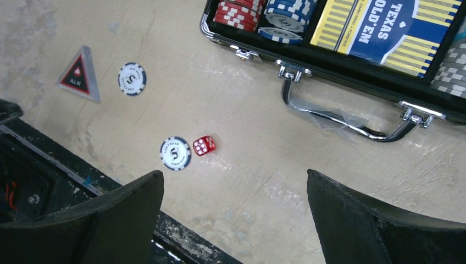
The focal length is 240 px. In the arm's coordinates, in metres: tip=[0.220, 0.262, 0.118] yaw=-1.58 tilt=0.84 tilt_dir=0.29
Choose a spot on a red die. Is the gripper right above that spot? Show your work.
Red die: at (204, 145)
Going straight down, the gripper lands at: (267, 158)
Error right in the picture ≈ -0.063 m
Error up in the picture ≈ 0.012 m
Picture right, in the arm's axes = (cos(yaw), sin(yaw)) = (cos(-1.58), sin(-1.58)) = (-0.009, -1.000)
Picture up, in the arm's axes = (-sin(yaw), cos(yaw)) = (1.000, -0.009)
Move = error right × picture right + error up × picture up = -0.063 × (-0.009, -1.000) + 0.012 × (1.000, -0.009) = (0.013, 0.063) m
Target = tip + move = (0.220, 0.262) + (0.013, 0.063) = (0.233, 0.325) m
Length of the move = √(0.013² + 0.063²) = 0.064 m
Lined up (within 0.02 m)? 0.064 ≥ 0.02, so no
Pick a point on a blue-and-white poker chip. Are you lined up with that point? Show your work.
Blue-and-white poker chip: at (175, 153)
Going straight down, the gripper lands at: (267, 158)
Error right in the picture ≈ -0.108 m
Error up in the picture ≈ 0.001 m
Picture right, in the arm's axes = (cos(yaw), sin(yaw)) = (cos(-1.58), sin(-1.58)) = (-0.009, -1.000)
Picture up, in the arm's axes = (-sin(yaw), cos(yaw)) = (1.000, -0.009)
Move = error right × picture right + error up × picture up = -0.108 × (-0.009, -1.000) + 0.001 × (1.000, -0.009) = (0.002, 0.108) m
Target = tip + move = (0.220, 0.262) + (0.002, 0.108) = (0.222, 0.370) m
Length of the move = √(0.002² + 0.108²) = 0.108 m
Lined up (within 0.02 m)? 0.108 ≥ 0.02, so no
